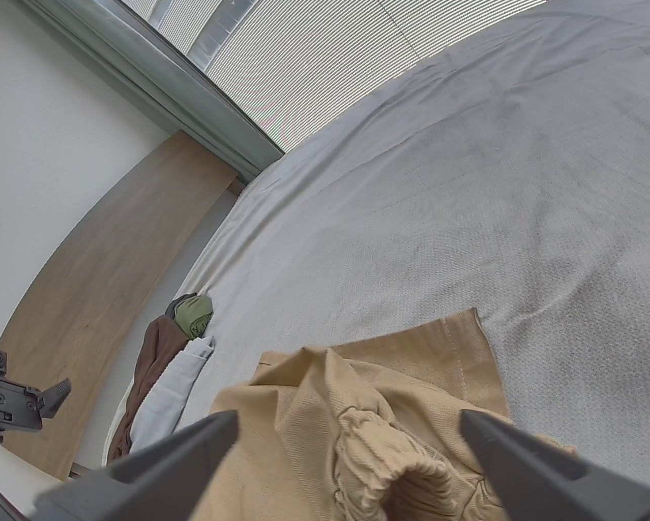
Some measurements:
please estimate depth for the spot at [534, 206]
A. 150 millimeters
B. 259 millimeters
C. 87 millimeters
A. 150 millimeters
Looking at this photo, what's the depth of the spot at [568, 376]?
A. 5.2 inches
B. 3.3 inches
B. 3.3 inches
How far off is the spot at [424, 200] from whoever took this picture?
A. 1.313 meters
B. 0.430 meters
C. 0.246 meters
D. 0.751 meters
C. 0.246 meters
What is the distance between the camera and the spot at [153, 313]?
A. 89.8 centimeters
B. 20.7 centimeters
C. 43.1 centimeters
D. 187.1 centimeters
A. 89.8 centimeters
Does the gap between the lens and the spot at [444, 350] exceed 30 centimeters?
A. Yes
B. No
B. No
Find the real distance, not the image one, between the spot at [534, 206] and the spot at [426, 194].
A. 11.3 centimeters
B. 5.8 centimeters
A. 11.3 centimeters
